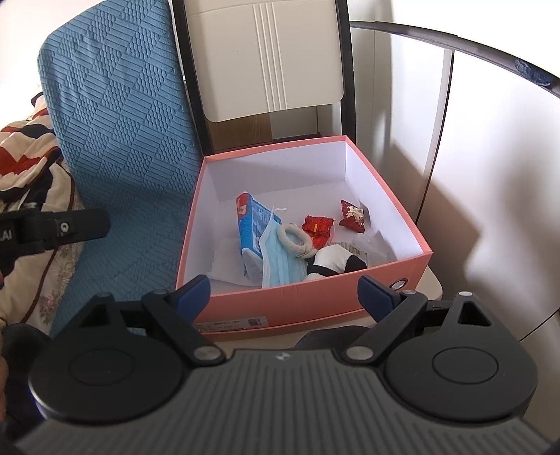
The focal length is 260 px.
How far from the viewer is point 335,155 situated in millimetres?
553

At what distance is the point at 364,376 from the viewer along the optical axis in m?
0.046

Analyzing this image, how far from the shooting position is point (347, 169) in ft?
1.852

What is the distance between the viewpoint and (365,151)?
0.836 m

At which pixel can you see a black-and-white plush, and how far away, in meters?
[332,262], 0.360 meters

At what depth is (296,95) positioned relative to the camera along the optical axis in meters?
0.503

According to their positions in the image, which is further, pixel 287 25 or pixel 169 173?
pixel 169 173

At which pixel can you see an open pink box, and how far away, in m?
(301, 303), 0.293 m

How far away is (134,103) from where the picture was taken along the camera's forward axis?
446 millimetres

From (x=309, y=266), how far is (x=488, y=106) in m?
0.379

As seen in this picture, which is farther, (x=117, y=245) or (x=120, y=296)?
(x=117, y=245)

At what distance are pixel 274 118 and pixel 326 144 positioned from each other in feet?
3.295

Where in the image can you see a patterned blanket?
[27, 164]

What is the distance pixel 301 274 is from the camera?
0.409 metres

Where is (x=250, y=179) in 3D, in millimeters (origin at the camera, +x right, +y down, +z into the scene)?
(-72, -80, 565)

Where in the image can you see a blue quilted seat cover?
(123, 133)

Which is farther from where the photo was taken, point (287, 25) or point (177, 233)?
point (177, 233)

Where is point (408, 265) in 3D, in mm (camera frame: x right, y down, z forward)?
(147, 58, 277)

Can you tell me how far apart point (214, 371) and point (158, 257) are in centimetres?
49.4

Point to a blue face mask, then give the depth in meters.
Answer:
(280, 258), 0.405 meters

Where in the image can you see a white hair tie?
(294, 240)

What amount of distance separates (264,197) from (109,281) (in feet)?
1.281

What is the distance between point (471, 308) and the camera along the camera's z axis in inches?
2.79
